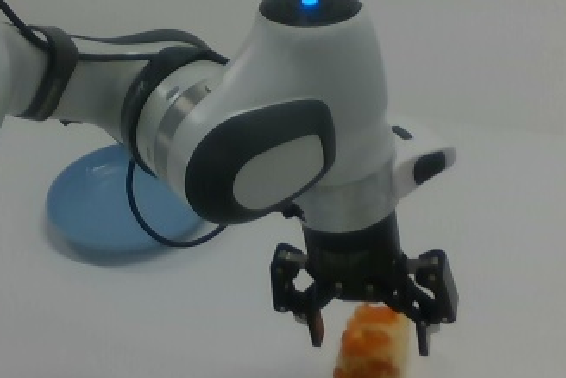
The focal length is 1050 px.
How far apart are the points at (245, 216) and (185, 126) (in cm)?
7.5
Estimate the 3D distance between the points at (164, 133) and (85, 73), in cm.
7.7
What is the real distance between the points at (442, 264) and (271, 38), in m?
0.264
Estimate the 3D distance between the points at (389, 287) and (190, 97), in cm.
26.0
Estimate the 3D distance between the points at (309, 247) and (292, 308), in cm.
9.7
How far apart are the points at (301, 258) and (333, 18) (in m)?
0.255
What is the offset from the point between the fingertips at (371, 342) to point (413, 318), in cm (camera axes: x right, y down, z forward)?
2.4, -3.0, -5.3
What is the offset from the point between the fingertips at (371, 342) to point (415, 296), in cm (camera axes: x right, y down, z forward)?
2.8, -4.7, -4.1
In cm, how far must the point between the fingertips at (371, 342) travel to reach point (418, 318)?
6.8
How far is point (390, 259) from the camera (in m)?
0.817
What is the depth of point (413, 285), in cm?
86.5
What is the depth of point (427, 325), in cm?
85.7
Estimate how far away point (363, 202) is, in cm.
76.4
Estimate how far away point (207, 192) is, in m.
0.690
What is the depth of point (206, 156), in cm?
68.1
